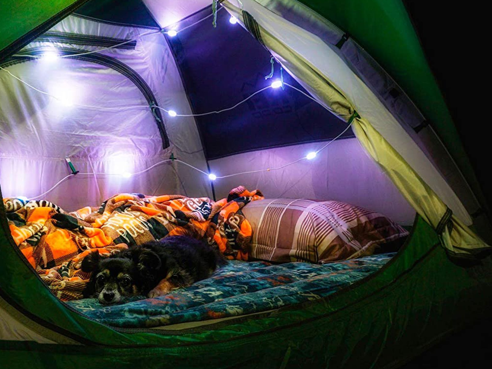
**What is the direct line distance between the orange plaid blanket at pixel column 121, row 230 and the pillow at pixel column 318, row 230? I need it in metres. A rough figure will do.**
Approx. 0.8 m

